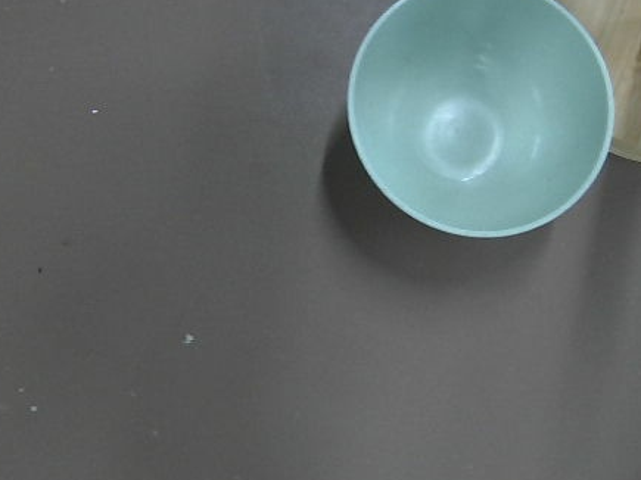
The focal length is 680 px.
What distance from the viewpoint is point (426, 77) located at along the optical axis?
37.8 cm

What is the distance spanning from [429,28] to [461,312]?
157 millimetres

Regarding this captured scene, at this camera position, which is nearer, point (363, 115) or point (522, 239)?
point (363, 115)

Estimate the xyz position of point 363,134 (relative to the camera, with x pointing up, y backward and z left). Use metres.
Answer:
(0.053, -0.344, -0.022)

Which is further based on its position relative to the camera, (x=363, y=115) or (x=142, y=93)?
(x=142, y=93)

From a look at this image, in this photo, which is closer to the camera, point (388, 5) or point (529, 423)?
point (529, 423)

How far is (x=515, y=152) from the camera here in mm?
377

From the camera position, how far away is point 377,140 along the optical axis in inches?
14.26

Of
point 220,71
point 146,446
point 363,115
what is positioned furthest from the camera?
point 220,71

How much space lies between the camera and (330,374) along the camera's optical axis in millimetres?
377

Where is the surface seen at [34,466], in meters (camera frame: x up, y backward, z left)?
(-0.120, -0.369, 0.151)

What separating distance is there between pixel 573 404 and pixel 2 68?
1.224 feet

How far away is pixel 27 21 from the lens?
396 mm

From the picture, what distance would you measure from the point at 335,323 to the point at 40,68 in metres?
0.220

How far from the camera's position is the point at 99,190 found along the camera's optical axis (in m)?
0.386

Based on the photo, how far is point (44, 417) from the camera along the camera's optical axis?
1.221 ft

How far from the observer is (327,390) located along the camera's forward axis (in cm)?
37.6

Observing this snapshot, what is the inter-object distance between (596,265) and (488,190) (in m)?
0.079

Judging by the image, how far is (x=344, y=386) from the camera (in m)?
0.376

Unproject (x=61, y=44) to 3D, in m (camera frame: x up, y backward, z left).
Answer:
(0.111, -0.395, 0.147)

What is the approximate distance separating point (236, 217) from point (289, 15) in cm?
12.3

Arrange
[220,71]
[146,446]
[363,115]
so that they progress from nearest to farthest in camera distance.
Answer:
[363,115] < [146,446] < [220,71]
